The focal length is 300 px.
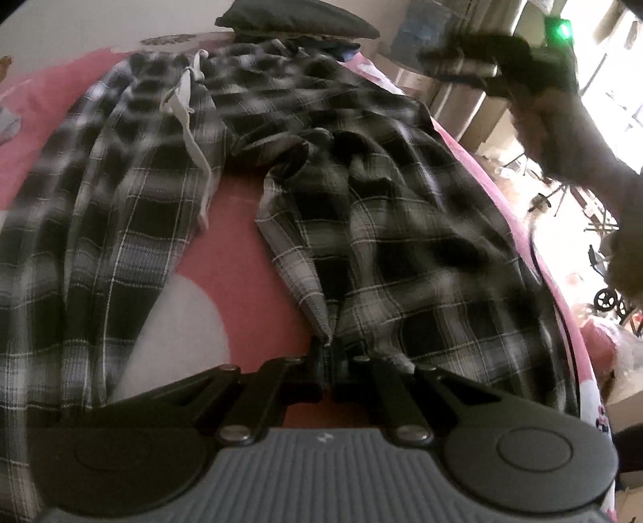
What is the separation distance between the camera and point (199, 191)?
0.637ft

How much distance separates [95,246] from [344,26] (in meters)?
0.530

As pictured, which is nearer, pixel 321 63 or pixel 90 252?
pixel 90 252

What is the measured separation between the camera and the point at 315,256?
0.624ft

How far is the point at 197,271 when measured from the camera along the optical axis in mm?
181

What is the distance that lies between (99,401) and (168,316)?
6.8 centimetres

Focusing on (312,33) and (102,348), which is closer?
(102,348)

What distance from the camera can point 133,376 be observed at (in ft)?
0.444

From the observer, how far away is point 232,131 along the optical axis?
23.4cm

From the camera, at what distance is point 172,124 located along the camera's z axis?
0.220 metres

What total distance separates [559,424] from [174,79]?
17.07 inches

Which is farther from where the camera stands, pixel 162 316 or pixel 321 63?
pixel 321 63

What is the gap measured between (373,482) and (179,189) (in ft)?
0.676

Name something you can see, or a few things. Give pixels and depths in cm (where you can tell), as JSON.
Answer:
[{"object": "white drawstring", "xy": [179, 106], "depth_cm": 22.1}, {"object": "plaid trousers", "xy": [381, 225]}, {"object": "pink bedcover", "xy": [249, 225], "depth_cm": 20.9}, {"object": "dark cushion", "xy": [297, 19], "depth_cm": 37.7}]

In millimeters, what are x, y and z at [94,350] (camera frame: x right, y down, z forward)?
(-130, 44, 129)

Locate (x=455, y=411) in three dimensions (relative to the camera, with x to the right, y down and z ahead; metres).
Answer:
(0.033, 0.035, 0.063)

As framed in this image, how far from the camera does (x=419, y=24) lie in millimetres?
1048

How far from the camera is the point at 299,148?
22.5 centimetres
